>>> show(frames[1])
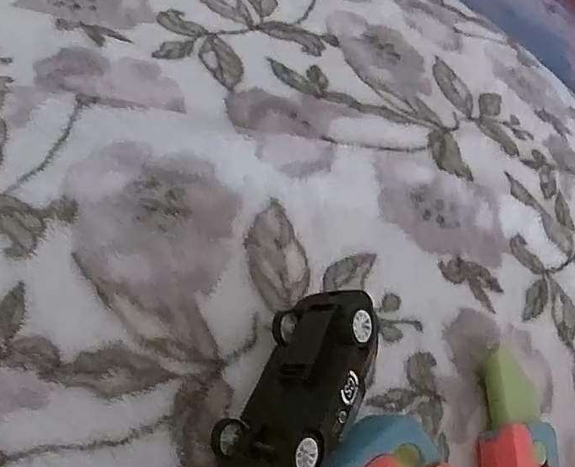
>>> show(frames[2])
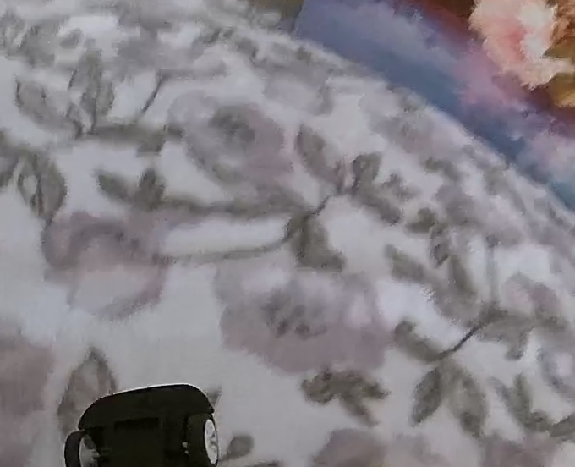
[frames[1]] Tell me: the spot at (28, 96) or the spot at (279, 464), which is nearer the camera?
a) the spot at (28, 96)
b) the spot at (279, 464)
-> b)
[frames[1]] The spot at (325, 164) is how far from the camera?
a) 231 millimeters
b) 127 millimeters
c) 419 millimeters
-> a)
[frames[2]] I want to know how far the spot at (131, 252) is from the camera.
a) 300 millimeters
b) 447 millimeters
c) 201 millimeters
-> c)
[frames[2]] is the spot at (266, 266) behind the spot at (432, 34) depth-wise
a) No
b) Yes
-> a)
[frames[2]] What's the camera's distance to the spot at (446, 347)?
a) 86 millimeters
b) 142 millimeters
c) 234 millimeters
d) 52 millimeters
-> c)
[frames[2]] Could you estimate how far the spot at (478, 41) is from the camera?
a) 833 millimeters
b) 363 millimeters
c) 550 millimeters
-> b)
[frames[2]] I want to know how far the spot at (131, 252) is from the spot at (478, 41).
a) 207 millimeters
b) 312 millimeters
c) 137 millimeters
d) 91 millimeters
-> b)
